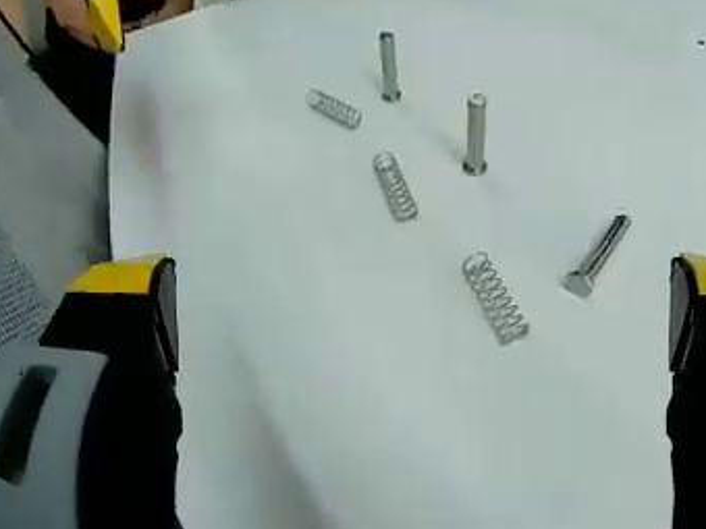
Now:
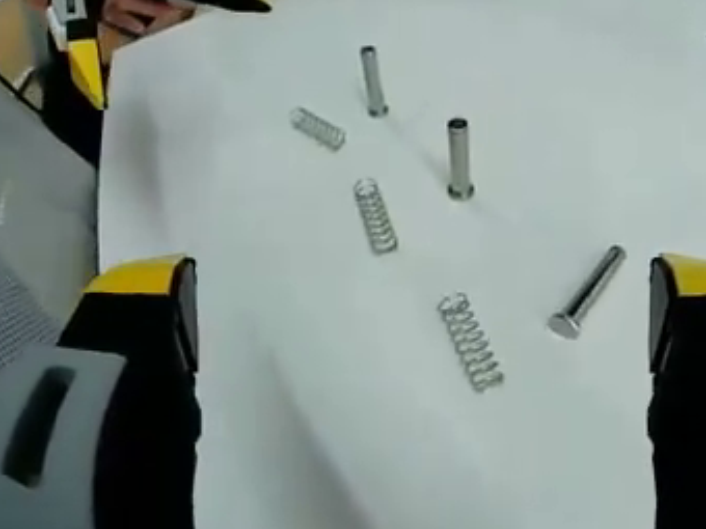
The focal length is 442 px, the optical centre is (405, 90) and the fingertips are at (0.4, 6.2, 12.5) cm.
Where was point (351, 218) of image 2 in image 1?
[371, 190]
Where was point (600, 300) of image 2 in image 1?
[609, 261]
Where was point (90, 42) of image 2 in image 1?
out of view
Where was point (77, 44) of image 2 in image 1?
out of view
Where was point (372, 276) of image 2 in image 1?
[392, 242]
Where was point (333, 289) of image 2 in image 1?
[356, 253]
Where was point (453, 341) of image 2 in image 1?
[478, 298]
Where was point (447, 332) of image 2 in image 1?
[471, 291]
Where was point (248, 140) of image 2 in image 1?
[262, 120]
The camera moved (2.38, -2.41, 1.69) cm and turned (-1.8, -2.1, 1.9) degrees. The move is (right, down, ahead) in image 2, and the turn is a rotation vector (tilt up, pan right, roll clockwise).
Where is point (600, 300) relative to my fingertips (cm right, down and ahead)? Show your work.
Same point in image 1: (609, 261)
Lens distortion: too large to triangulate
Estimated depth ≈ 19.8 cm
Right of the camera ≈ 10.3 cm
Down from the camera ≈ 11.2 cm
From the fingertips = (right, down, depth) - fingertips = (10.3, 11.2, 19.8) - (0.4, 6.2, 12.5) = (9.9, 5.0, 7.3) cm
Between the fingers? no
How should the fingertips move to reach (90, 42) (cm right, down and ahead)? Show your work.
Same point in image 1: out of view, so can't triangulate
Estimated depth ≈ 23.4 cm
Right of the camera ≈ -20.6 cm
Down from the camera ≈ -3.1 cm
From the fingertips = (right, down, depth) - fingertips = (-20.6, -3.1, 23.4) - (0.4, 6.2, 12.5) = (-21.0, -9.3, 10.9) cm
Between the fingers? no
